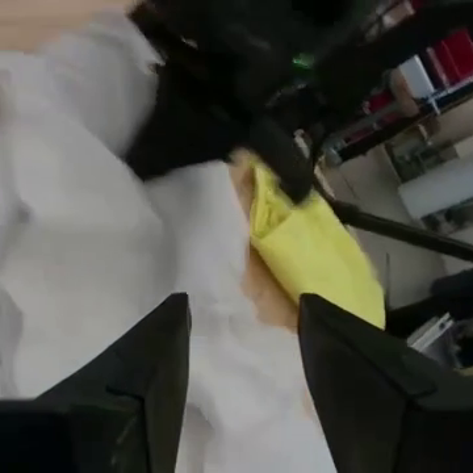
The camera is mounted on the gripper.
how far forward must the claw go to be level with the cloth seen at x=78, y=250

about 0.131 m

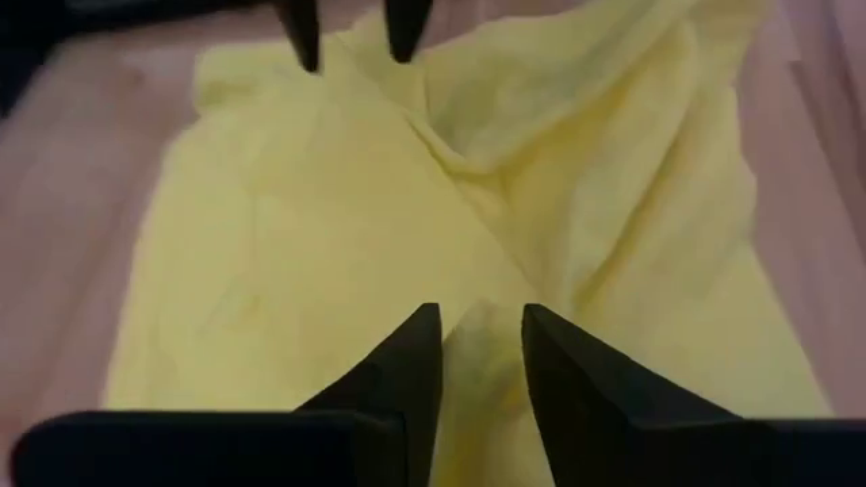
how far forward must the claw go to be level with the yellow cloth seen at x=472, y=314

about 0.048 m

